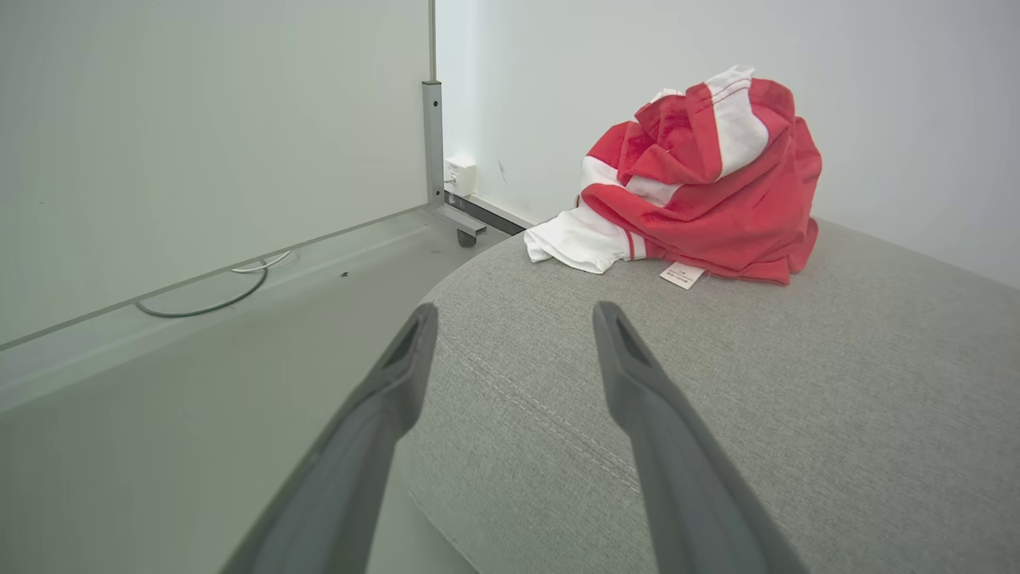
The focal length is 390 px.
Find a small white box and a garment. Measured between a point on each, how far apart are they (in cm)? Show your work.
Small white box: at (458, 182), depth: about 106.6 cm
Garment: at (699, 174), depth: about 26.0 cm
Gap in the image plane: about 36.8 cm
Depth gap = 106.6 - 26.0 = 80.6 cm
Straight-line distance = sqrt(gap in the image plane^2 + depth gap^2) = sqrt(36.8^2 + 80.6^2) = 88.6 cm
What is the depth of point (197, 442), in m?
0.520
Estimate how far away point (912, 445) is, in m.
0.206
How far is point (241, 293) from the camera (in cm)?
79.7
